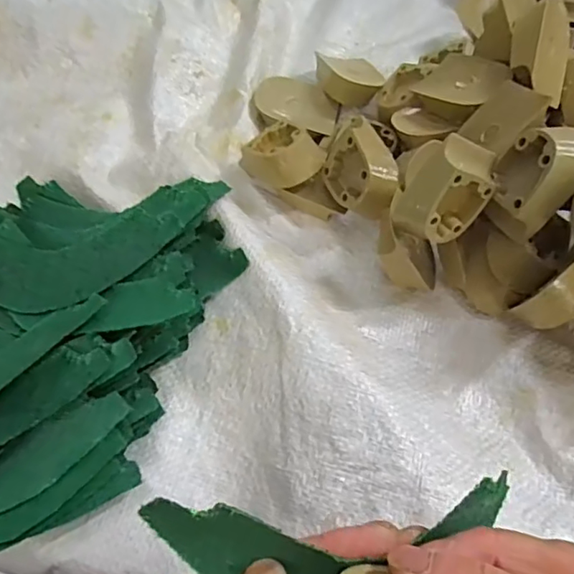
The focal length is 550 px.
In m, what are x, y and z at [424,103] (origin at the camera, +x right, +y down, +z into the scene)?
(0.089, -0.118, 0.356)

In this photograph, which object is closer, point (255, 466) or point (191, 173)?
point (255, 466)

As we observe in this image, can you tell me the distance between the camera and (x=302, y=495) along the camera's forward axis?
25.9 centimetres

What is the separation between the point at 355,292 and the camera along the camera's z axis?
33.0 centimetres

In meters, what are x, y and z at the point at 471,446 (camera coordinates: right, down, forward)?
(0.092, 0.080, 0.276)

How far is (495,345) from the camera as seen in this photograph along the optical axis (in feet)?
1.016

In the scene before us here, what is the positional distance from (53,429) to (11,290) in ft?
0.256

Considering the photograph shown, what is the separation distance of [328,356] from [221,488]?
0.086 metres

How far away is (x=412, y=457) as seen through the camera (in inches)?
10.24

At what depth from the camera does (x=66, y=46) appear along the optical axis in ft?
1.378

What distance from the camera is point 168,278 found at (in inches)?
10.92

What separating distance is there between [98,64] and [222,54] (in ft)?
0.311

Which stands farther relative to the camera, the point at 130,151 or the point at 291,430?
the point at 130,151

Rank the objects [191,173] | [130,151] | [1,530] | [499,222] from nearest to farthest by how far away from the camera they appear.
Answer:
[1,530]
[499,222]
[191,173]
[130,151]

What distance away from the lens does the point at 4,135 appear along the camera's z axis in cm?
38.9

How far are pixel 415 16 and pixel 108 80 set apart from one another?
25.0cm

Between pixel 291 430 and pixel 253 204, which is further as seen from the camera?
pixel 253 204

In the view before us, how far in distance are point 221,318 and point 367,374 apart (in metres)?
0.091

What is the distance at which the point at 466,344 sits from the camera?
31.2 cm

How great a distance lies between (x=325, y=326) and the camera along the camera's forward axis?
29.3 centimetres

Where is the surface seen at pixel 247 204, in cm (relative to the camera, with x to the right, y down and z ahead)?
(-2.6, -5.4, 36.3)

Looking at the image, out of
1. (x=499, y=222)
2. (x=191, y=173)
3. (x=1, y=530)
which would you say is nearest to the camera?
(x=1, y=530)

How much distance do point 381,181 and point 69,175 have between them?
0.668 ft
